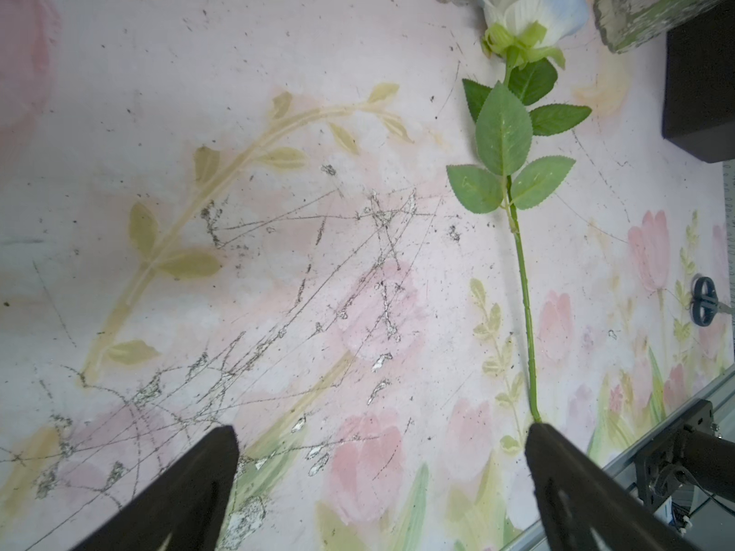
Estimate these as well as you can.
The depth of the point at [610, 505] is 2.5 inches.
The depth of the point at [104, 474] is 6.4 inches.
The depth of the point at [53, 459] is 6.1 inches.
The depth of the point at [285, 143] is 7.6 inches.
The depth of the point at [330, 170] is 8.1 inches.
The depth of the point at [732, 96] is 12.8 inches.
